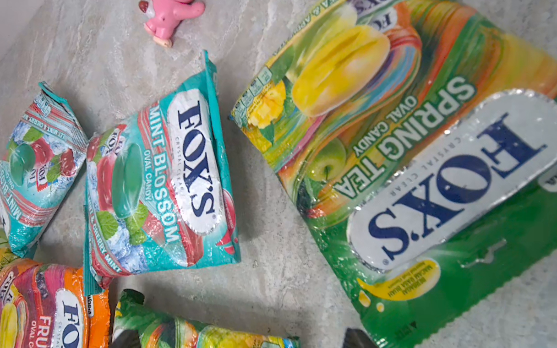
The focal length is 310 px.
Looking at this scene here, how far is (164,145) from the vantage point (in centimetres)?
21.4

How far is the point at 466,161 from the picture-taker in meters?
0.151

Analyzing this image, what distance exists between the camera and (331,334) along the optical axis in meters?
0.182

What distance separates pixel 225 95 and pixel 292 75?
0.242 feet

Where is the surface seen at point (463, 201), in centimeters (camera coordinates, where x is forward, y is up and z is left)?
(15.0, -1.2, -8.1)

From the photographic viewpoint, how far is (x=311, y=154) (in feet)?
0.569

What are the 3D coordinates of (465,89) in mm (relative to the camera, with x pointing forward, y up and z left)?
(150, 36, -82)

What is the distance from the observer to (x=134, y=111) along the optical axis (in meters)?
0.278

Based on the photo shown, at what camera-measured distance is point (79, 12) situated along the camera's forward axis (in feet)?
1.125

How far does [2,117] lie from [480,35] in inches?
21.37

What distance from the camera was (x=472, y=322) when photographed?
0.157m

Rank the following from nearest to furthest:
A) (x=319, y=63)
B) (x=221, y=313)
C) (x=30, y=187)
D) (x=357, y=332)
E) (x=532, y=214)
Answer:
(x=357, y=332)
(x=532, y=214)
(x=319, y=63)
(x=221, y=313)
(x=30, y=187)

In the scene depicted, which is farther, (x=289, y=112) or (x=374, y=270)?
(x=289, y=112)

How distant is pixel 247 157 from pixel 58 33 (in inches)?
13.04

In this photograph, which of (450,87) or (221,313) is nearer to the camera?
(450,87)

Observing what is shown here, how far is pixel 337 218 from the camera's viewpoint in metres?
0.170

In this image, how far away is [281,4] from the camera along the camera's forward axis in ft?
0.733

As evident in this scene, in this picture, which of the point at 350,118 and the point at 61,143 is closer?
the point at 350,118

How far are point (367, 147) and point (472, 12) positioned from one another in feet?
0.240

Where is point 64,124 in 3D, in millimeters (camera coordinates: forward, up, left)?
(299, 49, 226)

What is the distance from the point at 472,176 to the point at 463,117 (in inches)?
0.99

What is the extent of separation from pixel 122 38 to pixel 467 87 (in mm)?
303

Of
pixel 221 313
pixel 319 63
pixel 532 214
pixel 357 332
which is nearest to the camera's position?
pixel 357 332
